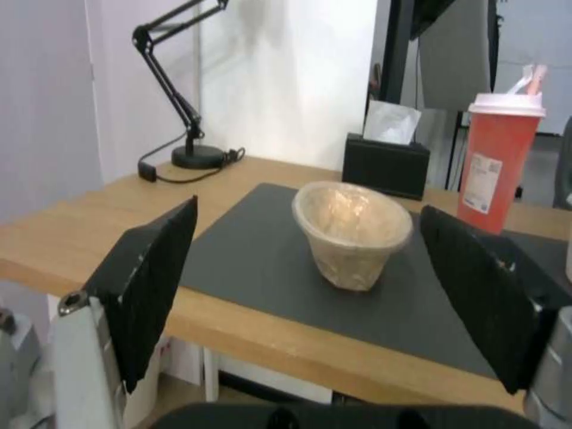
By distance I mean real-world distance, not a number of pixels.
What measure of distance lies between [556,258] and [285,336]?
50.0 cm

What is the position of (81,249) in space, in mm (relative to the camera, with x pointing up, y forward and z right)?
(-32, 397, -282)

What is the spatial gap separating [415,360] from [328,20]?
750mm

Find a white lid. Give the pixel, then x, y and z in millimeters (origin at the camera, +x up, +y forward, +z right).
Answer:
(507, 105), at (111, 370, 288)

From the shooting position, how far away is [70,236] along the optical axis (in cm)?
42.1

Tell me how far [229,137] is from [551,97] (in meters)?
2.595

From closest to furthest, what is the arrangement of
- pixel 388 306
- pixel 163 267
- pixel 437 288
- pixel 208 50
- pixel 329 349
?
1. pixel 163 267
2. pixel 329 349
3. pixel 388 306
4. pixel 437 288
5. pixel 208 50

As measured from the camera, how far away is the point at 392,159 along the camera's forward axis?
0.693 meters

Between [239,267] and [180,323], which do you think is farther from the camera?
[239,267]

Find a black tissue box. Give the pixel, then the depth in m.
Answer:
(386,156), 0.695 m

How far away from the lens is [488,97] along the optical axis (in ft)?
1.275

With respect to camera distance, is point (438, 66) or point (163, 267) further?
point (438, 66)

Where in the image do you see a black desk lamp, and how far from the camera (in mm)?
(198, 157), 761 mm

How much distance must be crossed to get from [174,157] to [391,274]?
0.606 meters

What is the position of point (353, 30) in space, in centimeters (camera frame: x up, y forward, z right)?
(39.5, 80.2, 19.1)

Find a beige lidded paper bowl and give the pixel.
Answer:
(351, 232)

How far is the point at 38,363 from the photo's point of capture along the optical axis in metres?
0.073

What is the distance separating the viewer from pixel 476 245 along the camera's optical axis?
88mm

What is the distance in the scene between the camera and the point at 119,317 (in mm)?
77

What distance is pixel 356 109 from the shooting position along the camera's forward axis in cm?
84.4

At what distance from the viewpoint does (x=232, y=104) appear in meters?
0.940
